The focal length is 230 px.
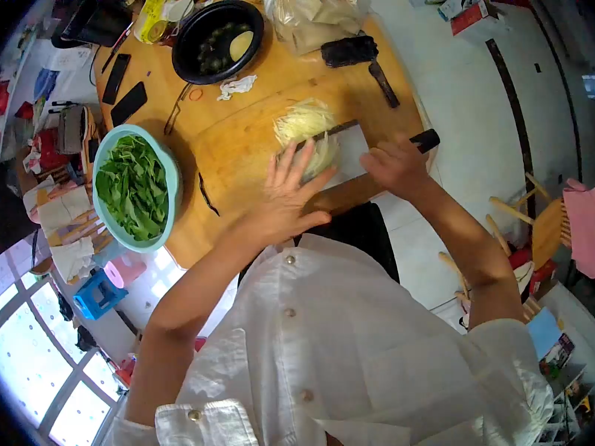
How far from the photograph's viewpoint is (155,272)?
1.635 m

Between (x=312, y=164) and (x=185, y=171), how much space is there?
0.328 m

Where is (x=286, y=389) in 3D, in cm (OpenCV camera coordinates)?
(-1.0, 13.5, 14.8)

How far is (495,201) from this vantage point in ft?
3.633

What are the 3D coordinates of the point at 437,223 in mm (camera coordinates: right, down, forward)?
(210, 2, 297)

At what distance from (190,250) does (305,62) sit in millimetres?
557

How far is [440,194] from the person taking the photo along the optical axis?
29.1 centimetres

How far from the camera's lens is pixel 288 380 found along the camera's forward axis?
154 millimetres

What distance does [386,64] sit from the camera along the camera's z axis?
14.63 inches

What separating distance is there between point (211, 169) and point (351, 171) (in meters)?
0.318

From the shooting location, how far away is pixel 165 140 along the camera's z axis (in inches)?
19.09

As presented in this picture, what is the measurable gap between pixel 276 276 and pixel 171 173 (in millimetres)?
304

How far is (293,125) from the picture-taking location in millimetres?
400

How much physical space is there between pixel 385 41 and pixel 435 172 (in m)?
0.977

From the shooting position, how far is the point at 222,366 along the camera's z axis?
160mm

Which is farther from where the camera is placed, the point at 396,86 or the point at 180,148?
the point at 180,148

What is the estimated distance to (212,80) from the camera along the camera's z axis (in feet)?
1.194

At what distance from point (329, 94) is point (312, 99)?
0.040 m

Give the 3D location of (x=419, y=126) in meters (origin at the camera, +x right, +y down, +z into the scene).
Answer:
(0.264, -0.211, 0.414)
